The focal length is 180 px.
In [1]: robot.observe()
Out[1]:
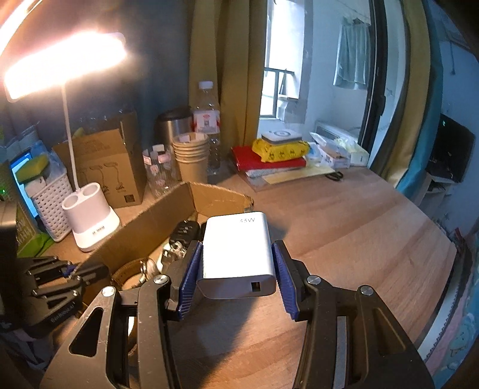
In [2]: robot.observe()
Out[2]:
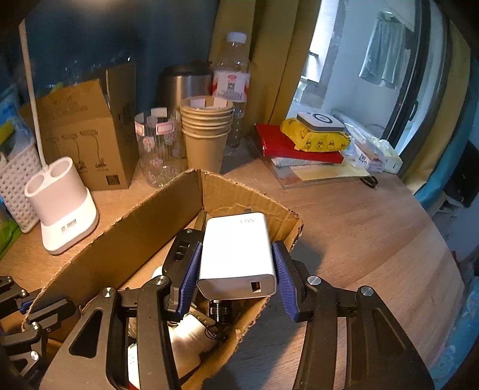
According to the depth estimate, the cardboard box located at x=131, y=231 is 14.8 centimeters from the camera.
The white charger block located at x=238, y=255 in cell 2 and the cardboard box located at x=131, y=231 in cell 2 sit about 10.6 centimeters from each other.
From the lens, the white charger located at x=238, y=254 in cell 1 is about 10.5 centimeters away.
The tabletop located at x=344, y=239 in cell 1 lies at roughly 28.1 centimeters from the camera.
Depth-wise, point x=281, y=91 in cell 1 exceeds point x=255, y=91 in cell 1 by 166.4 centimeters.
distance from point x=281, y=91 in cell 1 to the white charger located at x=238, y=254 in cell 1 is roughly 246.7 centimeters
